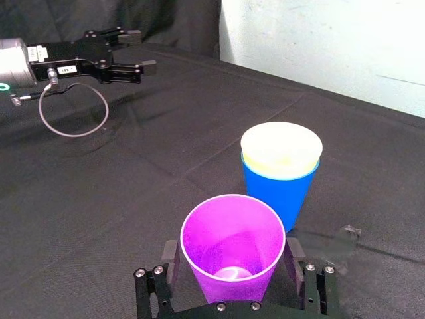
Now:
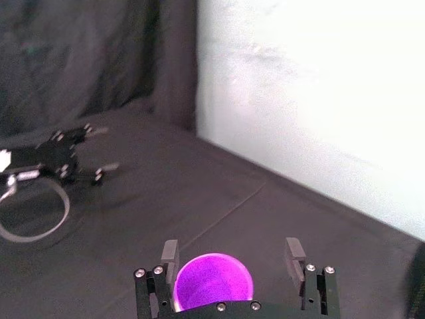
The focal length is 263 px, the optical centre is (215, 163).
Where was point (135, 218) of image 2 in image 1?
[173, 127]
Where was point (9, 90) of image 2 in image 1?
[28, 21]
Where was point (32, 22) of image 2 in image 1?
out of view
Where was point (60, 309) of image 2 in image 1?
[113, 195]
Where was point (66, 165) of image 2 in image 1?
[103, 60]
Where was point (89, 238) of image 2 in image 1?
[130, 143]
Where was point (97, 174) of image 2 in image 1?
[137, 68]
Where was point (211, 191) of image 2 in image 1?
[247, 103]
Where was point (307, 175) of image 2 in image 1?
hidden
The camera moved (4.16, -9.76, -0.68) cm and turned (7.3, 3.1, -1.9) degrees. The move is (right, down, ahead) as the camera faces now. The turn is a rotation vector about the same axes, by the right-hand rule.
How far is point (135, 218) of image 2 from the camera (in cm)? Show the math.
Match in image 1: (173, 127)
Lens distortion: small
With the camera's turn undone = (173, 127) rotated by (-7.3, -3.1, 1.9) degrees = (159, 159)
Disparity in y = 159 − 218 = -59 px
Pixels from centre = 159 − 163 = -4 px
Depth = (focal length × move down − pixels from centre × move ahead) ÷ disparity = (263 × (-9.76) − (-4) × (-0.68)) ÷ (-59) = (-2566.88 − 2.72) ÷ (-59) = -2569.6 ÷ (-59) = 43.6 cm
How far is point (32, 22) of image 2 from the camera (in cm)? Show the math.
Match in image 1: out of view, so can't triangulate
Depth ≈ 63.2 cm
